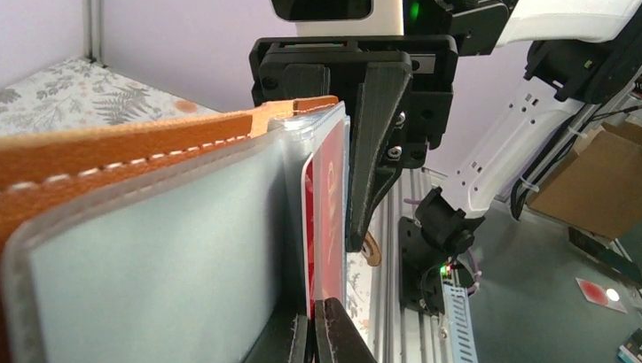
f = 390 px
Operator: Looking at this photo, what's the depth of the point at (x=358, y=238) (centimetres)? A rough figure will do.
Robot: 15 cm.
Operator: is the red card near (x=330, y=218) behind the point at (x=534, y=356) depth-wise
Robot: Nope.
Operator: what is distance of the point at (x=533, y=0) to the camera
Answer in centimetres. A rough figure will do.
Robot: 29 cm.
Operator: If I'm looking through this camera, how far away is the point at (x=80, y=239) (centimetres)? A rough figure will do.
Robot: 4 cm.
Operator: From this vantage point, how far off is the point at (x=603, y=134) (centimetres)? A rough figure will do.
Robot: 79 cm.
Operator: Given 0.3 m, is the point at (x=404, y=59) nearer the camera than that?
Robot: Yep.
